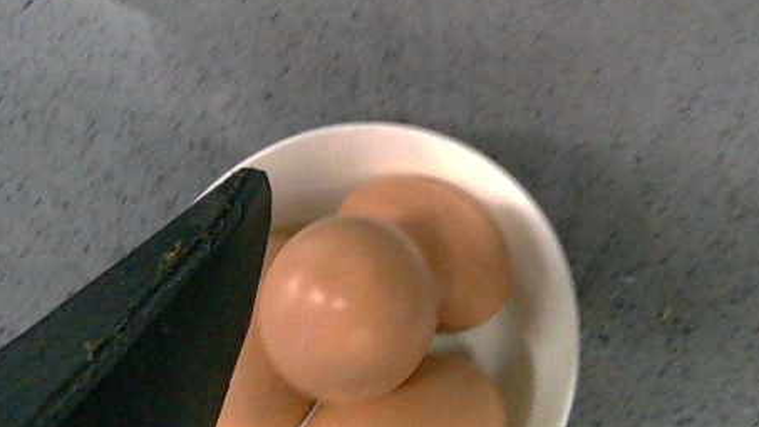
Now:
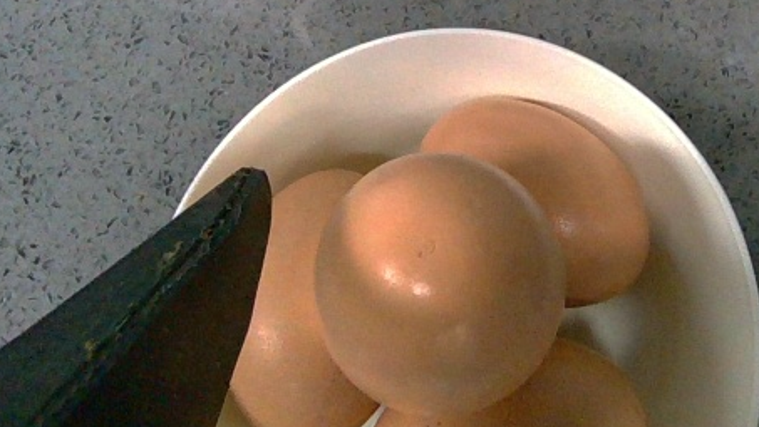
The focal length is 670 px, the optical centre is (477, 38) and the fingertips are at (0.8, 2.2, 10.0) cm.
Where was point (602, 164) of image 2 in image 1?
[475, 224]
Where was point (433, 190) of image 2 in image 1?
[346, 240]
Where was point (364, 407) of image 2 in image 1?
[301, 412]
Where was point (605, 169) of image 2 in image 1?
[477, 228]
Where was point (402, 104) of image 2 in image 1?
[323, 182]
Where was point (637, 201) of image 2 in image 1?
[500, 252]
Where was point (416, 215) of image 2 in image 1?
[334, 259]
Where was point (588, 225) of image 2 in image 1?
[463, 269]
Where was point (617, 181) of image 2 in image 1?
[485, 237]
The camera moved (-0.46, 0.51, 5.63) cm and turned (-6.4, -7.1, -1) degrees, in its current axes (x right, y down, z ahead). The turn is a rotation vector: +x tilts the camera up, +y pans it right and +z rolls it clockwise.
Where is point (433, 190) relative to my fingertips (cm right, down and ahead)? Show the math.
Match in image 1: (346, 240)
Lens distortion: small
With the camera's turn undone = (346, 240) rotated by (6.4, 7.1, 1) degrees = (430, 157)
Parallax in y = 157 - 190 = -33 px
Pixels from centre = 157 - 38 = 119 px
Depth = (focal length * move down - pixels from centre * move ahead) / parallax = (670 * 0.51 - 119 * 5.63) / (-33) = (341.7 - 669.97) / (-33) = -328.27 / (-33) = 9.9 cm
Right of the camera = (x - centre x) * depth / focal length = (433 - 477) * 9.9 / 670 = -0.7 cm
Down from the camera = (y - centre y) * depth / focal length = (190 - 38) * 9.9 / 670 = 2.2 cm
Offset = (right, down, depth) - fingertips = (-0.7, 2.2, 9.9) - (0.8, 2.2, 10.0) = (-1.5, 0.0, -0.1) cm
Is that point where the fingertips would close? yes
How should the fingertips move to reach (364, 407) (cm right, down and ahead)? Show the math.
Match in image 1: (301, 412)
Lens distortion: small
With the camera's turn undone = (301, 412) rotated by (6.4, 7.1, 1) degrees = (389, 310)
Parallax in y = 310 - 407 = -97 px
Pixels from centre = 310 - 38 = 272 px
Depth = (focal length * move down - pixels from centre * move ahead) / parallax = (670 * 0.51 - 272 * 5.63) / (-97) = (341.7 - 1531.36) / (-97) = -1189.66 / (-97) = 12.3 cm
Right of the camera = (x - centre x) * depth / focal length = (364 - 477) * 12.3 / 670 = -2.1 cm
Down from the camera = (y - centre y) * depth / focal length = (407 - 38) * 12.3 / 670 = 6.8 cm
Offset = (right, down, depth) - fingertips = (-2.1, 6.8, 12.3) - (0.8, 2.2, 10.0) = (-2.9, 4.6, 2.3) cm
Is that point where the fingertips would close? no
